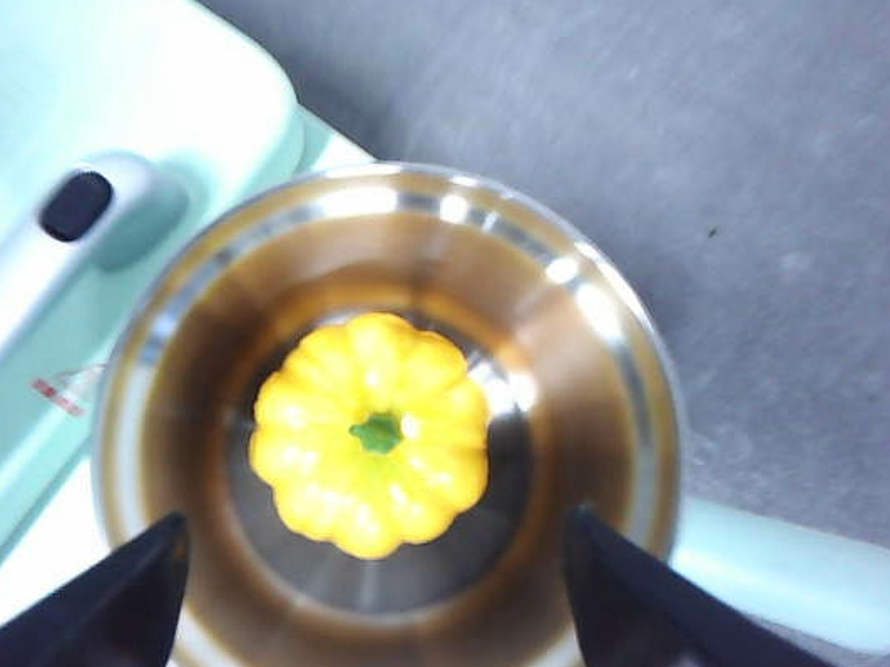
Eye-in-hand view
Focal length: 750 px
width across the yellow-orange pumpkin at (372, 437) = 7.1 cm.
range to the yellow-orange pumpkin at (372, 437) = 23.0 cm.
